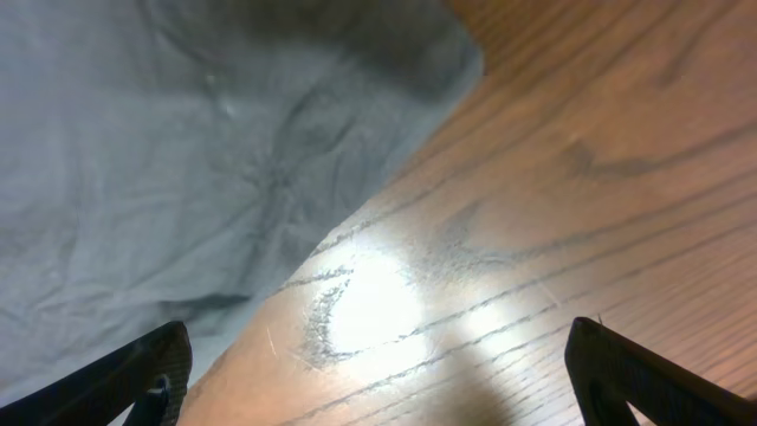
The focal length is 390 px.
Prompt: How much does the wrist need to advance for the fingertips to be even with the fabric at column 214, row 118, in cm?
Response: 10.9

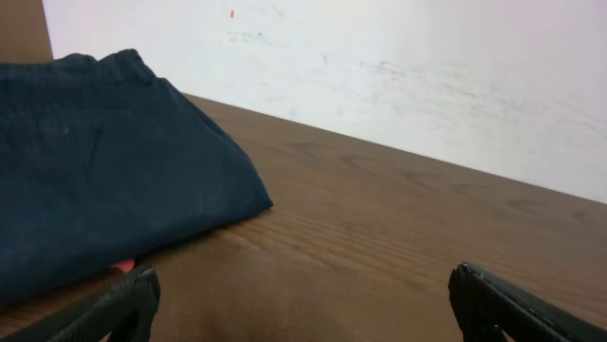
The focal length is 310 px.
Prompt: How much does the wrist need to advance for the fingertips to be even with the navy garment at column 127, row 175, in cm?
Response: 15.3

